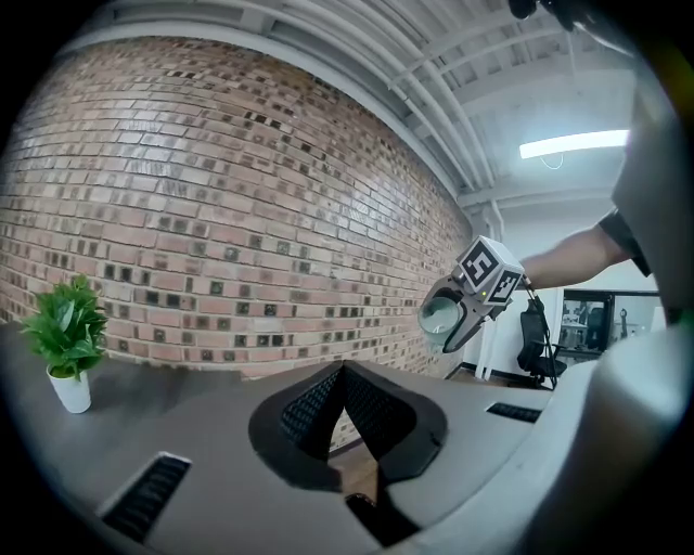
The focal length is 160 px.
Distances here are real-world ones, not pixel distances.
- Measure the spot at x=452, y=313 to the spot at x=364, y=283, straight line. A rough figure will do.
- 59 cm.
- Please give distance of the spot at x=192, y=288 from the spot at x=270, y=362. A rough figure will do.
- 39 cm.
- Range to the spot at x=192, y=288? A rough figure will do.
- 41 cm.
- How far from the spot at x=416, y=282 is the spot at x=421, y=199? A rough figure will do.
- 68 cm.
